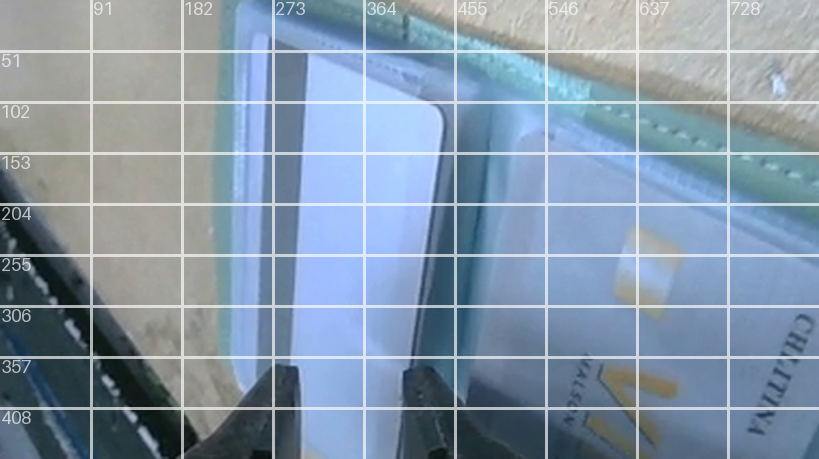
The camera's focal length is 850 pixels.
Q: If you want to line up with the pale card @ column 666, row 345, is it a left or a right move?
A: right
